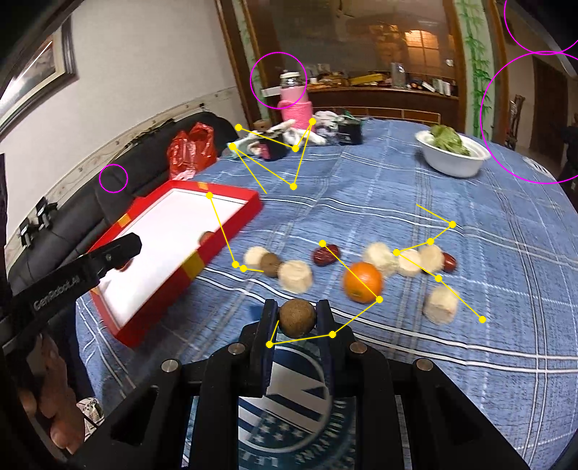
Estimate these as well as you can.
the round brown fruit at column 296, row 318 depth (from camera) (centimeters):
11.2
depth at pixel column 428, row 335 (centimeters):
14.5
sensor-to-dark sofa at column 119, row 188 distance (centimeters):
88.2
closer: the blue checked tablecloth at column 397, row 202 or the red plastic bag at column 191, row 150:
blue checked tablecloth
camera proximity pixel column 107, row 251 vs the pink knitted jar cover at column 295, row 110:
pixel column 107, row 251
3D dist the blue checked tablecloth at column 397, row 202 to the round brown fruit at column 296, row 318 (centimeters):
23.2
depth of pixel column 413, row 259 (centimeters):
18.7
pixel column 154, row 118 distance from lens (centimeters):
109.9
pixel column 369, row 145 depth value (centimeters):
43.0
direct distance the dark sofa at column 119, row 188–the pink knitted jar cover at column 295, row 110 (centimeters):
101.8
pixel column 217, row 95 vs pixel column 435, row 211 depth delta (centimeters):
118.3
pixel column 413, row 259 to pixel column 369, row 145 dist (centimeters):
34.3
